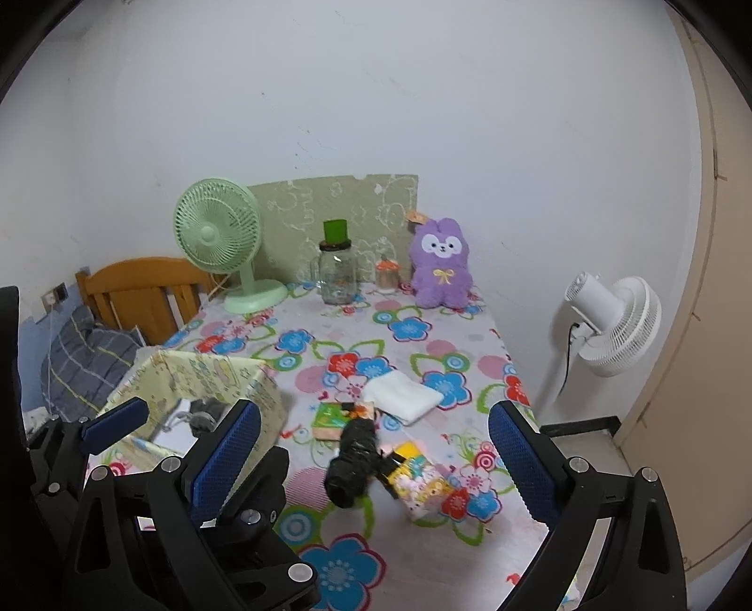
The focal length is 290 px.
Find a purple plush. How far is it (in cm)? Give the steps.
Pixel: (442, 281)
Endpoints: (413, 266), (467, 262)
Size in pixels = √((467 − 413)² + (266 − 262)²) = 54 px
Actual size ≈ 12.1 cm
Distance = focal length × actual size ÷ size in pixels = 290 × 12.1 ÷ 54 = 65.0 cm
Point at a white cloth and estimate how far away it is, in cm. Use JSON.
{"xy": [393, 391], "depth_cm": 37.0}
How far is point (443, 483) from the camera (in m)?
0.25
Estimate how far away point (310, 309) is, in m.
0.64
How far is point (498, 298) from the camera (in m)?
0.76
